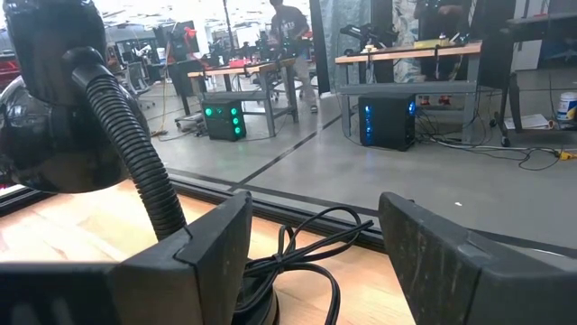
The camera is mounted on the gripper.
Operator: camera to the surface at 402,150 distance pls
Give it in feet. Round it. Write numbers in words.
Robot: Eight feet
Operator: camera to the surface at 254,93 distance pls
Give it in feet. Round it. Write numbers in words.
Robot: Ten feet
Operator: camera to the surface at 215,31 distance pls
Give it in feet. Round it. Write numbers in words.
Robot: Eleven feet
